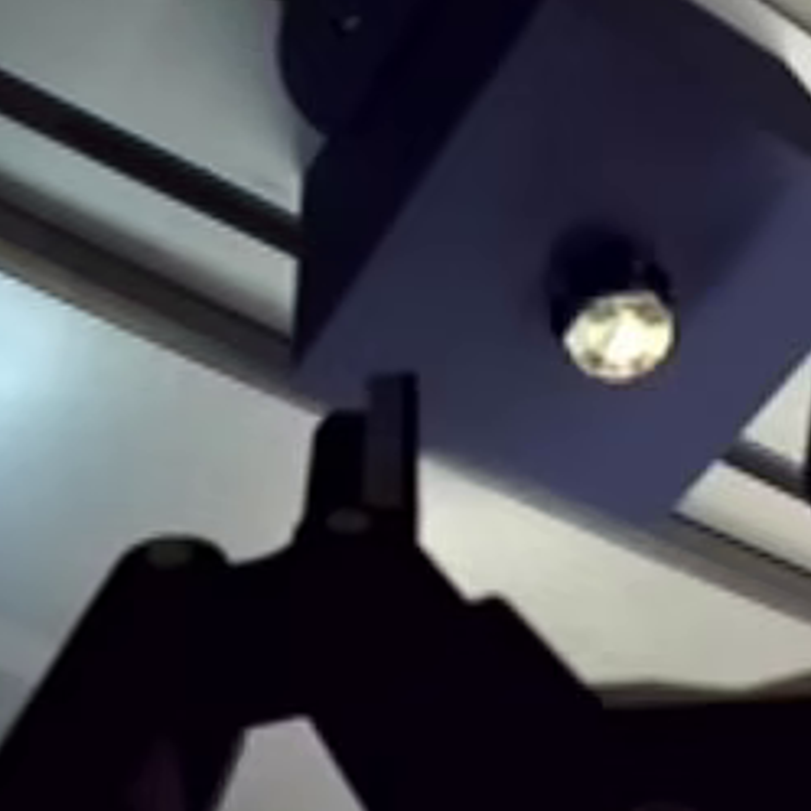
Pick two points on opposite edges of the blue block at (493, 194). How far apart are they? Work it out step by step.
True size ~ 11.1 cm
Edge pixels: (277, 58), (786, 379)
Apparent size = sqrt((786 - 277)**2 + (379 - 58)**2) = 602 px
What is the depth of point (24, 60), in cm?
24.3
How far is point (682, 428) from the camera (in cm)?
21.0
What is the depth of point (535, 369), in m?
0.20
